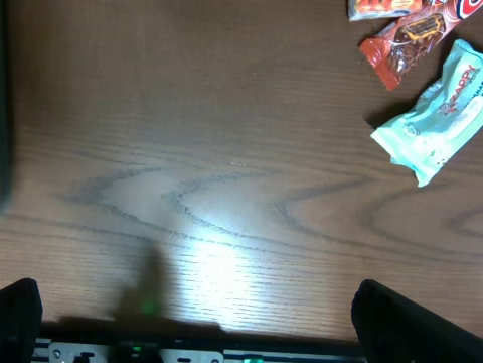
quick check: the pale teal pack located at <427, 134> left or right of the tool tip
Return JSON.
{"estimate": "right"}

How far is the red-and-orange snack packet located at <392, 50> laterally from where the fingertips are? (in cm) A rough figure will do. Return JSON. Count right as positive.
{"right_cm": 18}

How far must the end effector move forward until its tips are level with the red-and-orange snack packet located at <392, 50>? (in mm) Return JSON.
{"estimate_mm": 247}

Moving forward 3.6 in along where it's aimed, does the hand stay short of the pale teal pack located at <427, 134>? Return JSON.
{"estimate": true}

